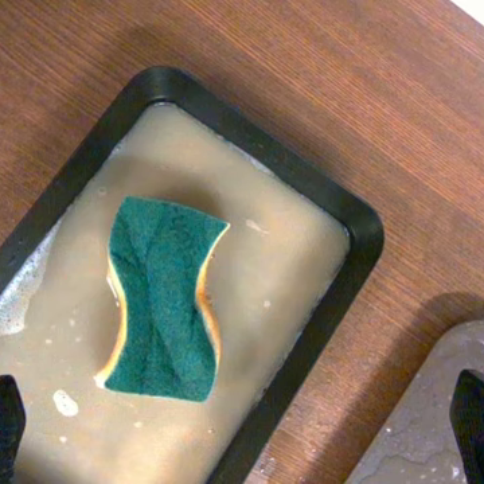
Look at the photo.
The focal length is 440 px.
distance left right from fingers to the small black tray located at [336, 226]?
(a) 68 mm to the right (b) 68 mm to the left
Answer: a
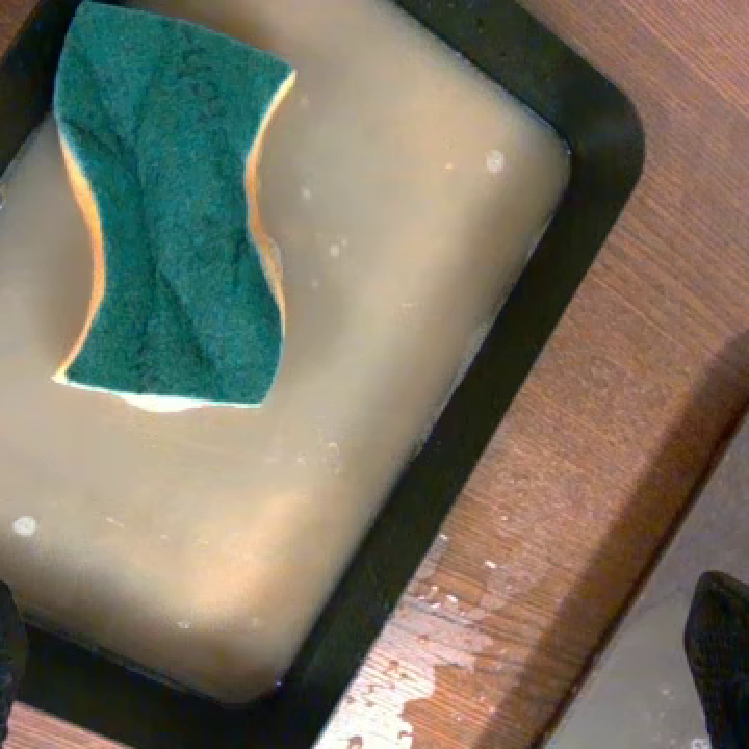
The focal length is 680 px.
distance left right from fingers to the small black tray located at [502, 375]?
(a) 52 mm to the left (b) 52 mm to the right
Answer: b
